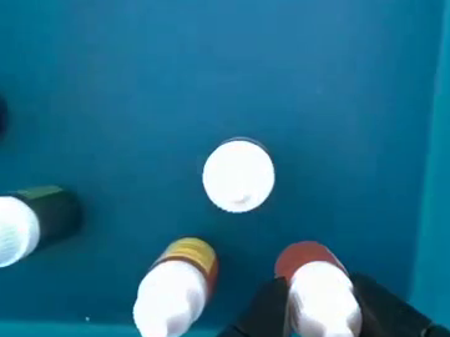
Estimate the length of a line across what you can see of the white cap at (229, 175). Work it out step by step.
Real span ≈ 1.8 cm
Edges: (203, 175), (273, 175)
Span in the image = 273 - 203 = 70 px
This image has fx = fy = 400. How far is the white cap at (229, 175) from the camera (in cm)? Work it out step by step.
Depth = focal length * real span / span in the image = 400 * 1.8 / 70 = 10.3 cm
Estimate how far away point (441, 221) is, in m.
0.142
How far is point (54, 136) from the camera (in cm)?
13.3
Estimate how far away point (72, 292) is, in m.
0.141
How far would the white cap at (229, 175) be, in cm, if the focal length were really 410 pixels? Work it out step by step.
Depth = focal length * real span / span in the image = 410 * 1.8 / 70 = 10.5 cm
